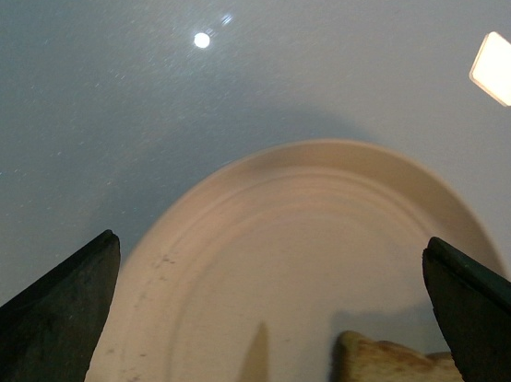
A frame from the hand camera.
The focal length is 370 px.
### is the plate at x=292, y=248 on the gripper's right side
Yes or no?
yes

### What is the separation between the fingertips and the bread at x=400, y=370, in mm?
around 130 mm

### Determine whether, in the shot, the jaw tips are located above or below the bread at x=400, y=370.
above

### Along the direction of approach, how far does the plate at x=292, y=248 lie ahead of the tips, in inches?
around 2.6 in

